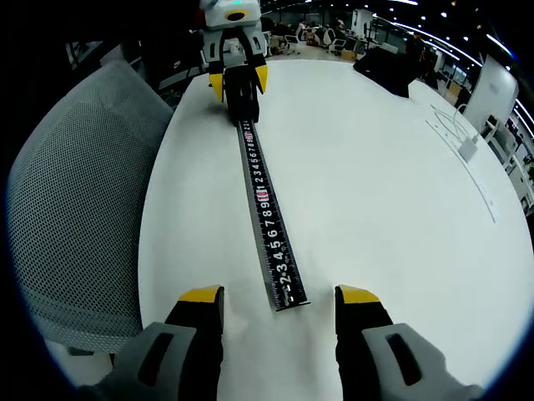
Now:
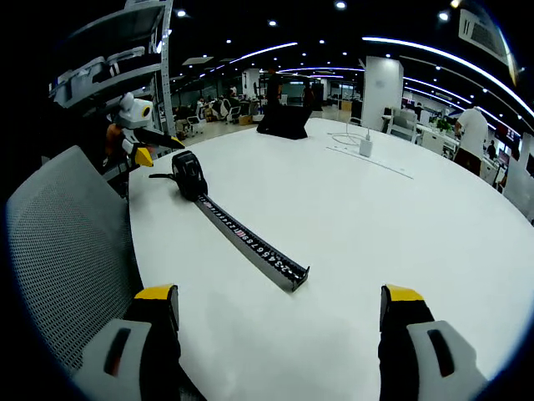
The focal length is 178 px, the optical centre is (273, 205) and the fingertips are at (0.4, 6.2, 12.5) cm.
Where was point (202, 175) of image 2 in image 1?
[255, 98]
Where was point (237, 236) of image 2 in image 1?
[256, 198]
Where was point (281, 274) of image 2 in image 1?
[274, 286]
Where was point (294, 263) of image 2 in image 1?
[299, 280]
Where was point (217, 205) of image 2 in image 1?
[258, 140]
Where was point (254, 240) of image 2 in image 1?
[274, 214]
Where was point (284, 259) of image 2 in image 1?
[291, 266]
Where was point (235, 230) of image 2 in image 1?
[259, 189]
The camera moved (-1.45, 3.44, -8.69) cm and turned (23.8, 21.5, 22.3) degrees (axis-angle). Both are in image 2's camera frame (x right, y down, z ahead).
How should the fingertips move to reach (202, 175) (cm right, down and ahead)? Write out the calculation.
In image 1: (255, 98)
Lens distortion: large, but it has little effect on this depth
Corrected for the turn = (255, 98) rotated by (-23.8, -21.5, -22.3) degrees = (163, 201)
Shift in x = 163 - 202 = -39 px
Pixels from centre = 163 - 273 = -110 px
Depth = (focal length * move right - pixels from centre * move ahead) / shift = (178 * (-1.45) - (-110) * (-8.69)) / (-39) = (-258.1 - 955.9) / (-39) = -1214 / (-39) = 31.1 cm
Right of the camera ≈ -13.4 cm
Down from the camera ≈ -5.6 cm
From the fingertips = (right, down, depth) - fingertips = (-13.4, -5.6, 31.1) - (0.4, 6.2, 12.5) = (-13.8, -11.8, 18.6) cm
Is that point where the fingertips would close? no
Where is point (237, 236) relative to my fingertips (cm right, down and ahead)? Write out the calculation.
In image 1: (256, 198)
Lens distortion: small
Corrected for the turn = (256, 198) rotated by (-23.8, -21.5, -22.3) degrees = (193, 302)
Shift in y = 302 - 236 = 66 px
Pixels from centre = 302 - 205 = 97 px
Depth = (focal length * move down - pixels from centre * move ahead) / shift = (178 * 3.44 - 97 * (-8.69)) / 66 = (612.32 - (-842.93)) / 66 = 1455.25 / 66 = 22.0 cm
Right of the camera ≈ -4.7 cm
Down from the camera ≈ 3.8 cm
From the fingertips = (right, down, depth) - fingertips = (-4.7, 3.8, 22.0) - (0.4, 6.2, 12.5) = (-5.1, -2.4, 9.5) cm
Is that point where the fingertips would close? no
